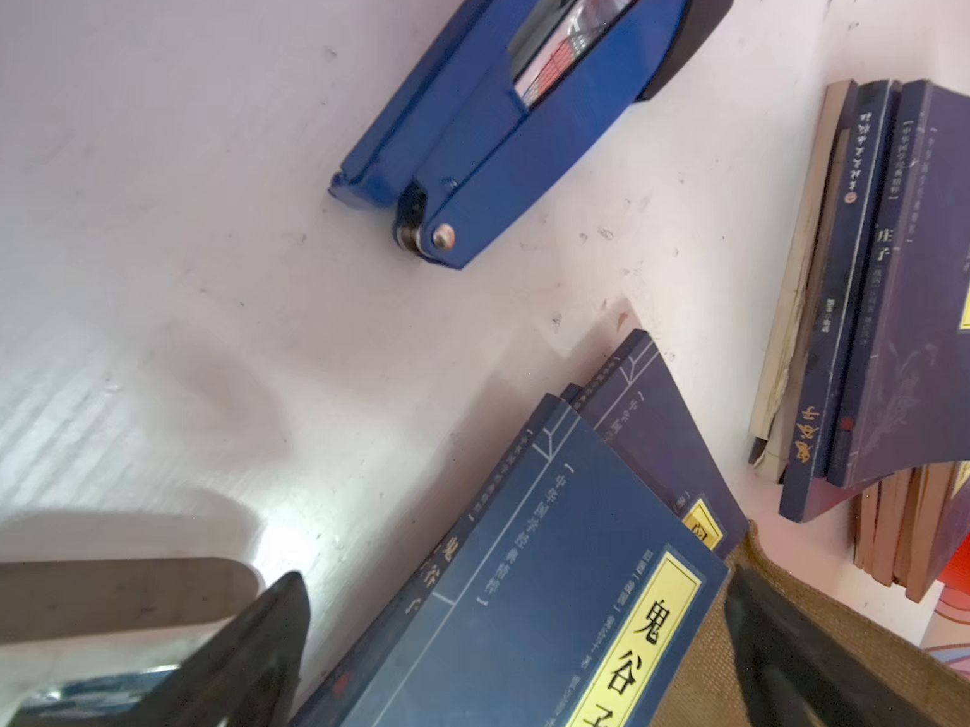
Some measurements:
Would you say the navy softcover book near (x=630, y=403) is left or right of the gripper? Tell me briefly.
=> Going by the photo, right.
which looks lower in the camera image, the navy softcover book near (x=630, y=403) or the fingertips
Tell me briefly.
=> In the camera image, the fingertips appear lower than the navy softcover book near (x=630, y=403).
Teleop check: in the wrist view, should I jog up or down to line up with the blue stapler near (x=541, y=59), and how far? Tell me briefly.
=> A correction of 10.3cm up.
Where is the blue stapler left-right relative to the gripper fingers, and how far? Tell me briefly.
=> For the blue stapler: 0.8cm right.
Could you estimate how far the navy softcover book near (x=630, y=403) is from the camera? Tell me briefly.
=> Roughly 16.7cm from the viewpoint.
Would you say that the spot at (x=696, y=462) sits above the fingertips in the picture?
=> Yes.
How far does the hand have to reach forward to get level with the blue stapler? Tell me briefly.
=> It's 7.4cm.
